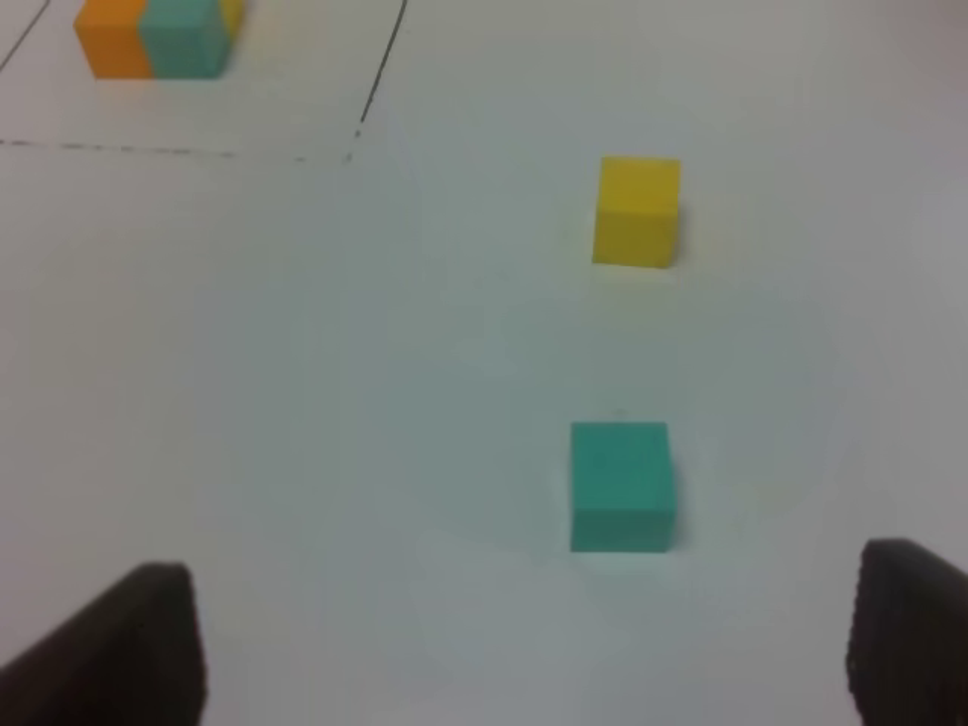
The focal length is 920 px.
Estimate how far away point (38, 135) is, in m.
0.52
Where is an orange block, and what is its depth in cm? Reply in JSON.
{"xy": [106, 26], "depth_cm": 53.6}
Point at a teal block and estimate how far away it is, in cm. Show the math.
Pixel: (623, 483)
Edges: (623, 424), (623, 551)
Apparent size = 551 - 424 = 127 px
True size: about 5.0 cm
Depth = focal length * true size / apparent size = 920 * 5.0 / 127 = 36.2 cm
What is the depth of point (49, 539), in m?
0.37
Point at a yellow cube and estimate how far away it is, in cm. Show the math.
Pixel: (637, 226)
Edges: (633, 264), (642, 159)
Apparent size = sqrt((642 - 633)^2 + (264 - 159)^2) = 105 px
True size: about 5.3 cm
Depth = focal length * true size / apparent size = 920 * 5.3 / 105 = 46.4 cm
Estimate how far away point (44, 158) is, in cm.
51.0
